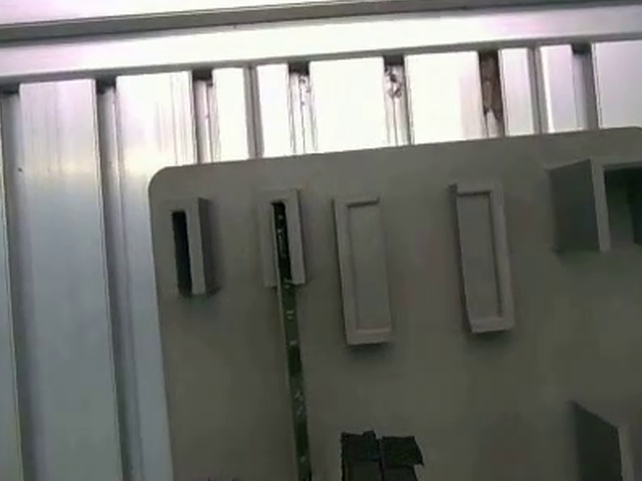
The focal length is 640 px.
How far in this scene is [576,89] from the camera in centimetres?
26.6

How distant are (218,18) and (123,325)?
0.13m

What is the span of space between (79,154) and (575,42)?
0.21 m

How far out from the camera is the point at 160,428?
263 mm

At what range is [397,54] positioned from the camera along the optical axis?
0.27m

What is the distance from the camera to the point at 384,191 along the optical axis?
255 millimetres

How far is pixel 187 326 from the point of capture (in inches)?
10.07

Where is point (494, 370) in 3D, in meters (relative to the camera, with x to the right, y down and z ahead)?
(0.069, 0.052, 0.256)

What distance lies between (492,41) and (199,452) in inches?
8.12

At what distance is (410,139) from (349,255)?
0.190ft

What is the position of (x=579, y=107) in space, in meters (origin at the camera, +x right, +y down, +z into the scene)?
(0.110, -0.056, 0.266)

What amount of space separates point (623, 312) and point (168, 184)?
0.19 metres

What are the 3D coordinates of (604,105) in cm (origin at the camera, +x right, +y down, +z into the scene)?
(11.9, -5.7, 26.3)

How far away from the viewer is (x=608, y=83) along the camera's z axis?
0.26 metres

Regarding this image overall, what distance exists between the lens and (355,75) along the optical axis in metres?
0.26

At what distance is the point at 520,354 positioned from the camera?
256 mm

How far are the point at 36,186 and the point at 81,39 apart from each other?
2.51 inches

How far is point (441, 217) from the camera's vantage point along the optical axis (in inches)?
10.04
